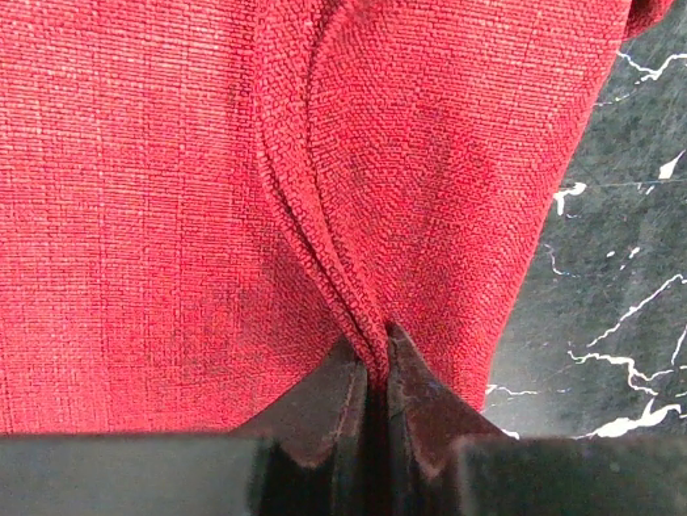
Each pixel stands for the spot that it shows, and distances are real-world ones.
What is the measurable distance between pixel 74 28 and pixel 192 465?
0.313ft

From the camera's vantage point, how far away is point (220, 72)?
0.362 ft

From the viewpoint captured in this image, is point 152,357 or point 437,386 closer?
point 437,386

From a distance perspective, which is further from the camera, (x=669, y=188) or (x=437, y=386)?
(x=669, y=188)

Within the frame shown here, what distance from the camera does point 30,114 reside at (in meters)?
0.11

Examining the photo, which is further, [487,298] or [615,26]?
[487,298]

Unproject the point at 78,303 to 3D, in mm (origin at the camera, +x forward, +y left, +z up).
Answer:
(124, 56, -10)

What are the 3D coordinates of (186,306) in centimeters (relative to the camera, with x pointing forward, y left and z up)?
(13.0, 3.5, -1.1)

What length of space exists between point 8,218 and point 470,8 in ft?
0.33

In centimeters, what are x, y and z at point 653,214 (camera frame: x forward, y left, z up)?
(15.9, -9.1, 1.3)

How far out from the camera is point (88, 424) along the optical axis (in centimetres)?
13.7

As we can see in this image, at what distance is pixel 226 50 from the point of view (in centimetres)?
10.9

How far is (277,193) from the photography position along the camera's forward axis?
0.12 meters

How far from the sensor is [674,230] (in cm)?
16.3

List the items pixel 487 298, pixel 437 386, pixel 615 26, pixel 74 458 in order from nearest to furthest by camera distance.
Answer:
1. pixel 74 458
2. pixel 437 386
3. pixel 615 26
4. pixel 487 298

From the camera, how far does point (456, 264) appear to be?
136 mm

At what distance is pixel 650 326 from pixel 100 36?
0.17m

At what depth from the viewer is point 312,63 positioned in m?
0.11

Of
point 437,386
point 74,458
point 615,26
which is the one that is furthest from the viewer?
point 615,26

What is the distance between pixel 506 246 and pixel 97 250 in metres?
0.09

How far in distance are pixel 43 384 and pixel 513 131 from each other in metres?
0.12

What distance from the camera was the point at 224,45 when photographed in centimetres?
10.8

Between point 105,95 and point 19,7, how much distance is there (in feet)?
0.06
